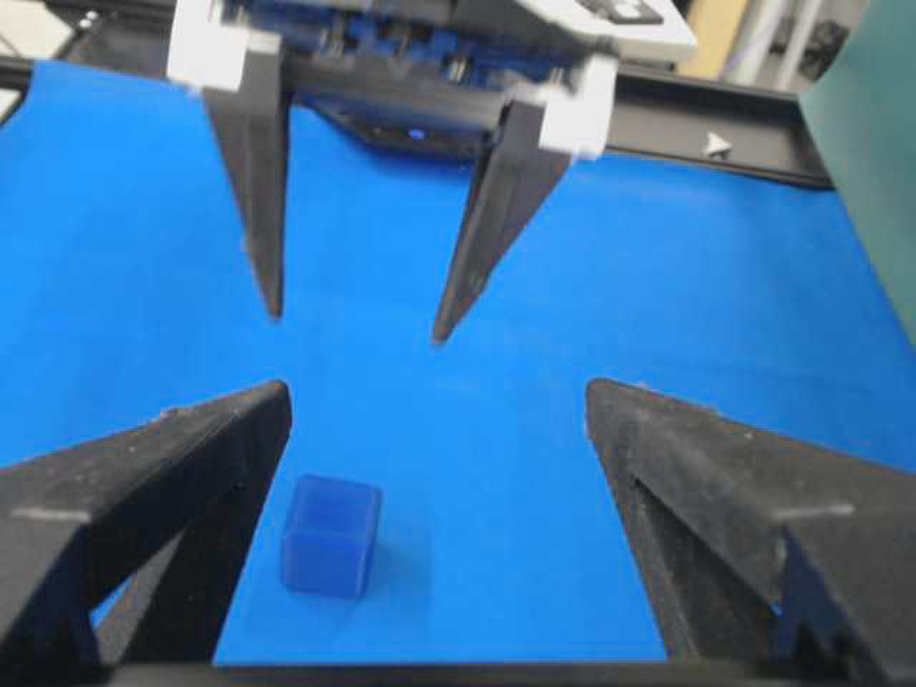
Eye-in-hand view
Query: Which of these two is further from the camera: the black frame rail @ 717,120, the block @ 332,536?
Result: The black frame rail is deeper.
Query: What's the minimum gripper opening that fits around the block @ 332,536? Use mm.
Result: About 38 millimeters, judging by the image.
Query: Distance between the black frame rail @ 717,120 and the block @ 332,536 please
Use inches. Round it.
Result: Roughly 23 inches.
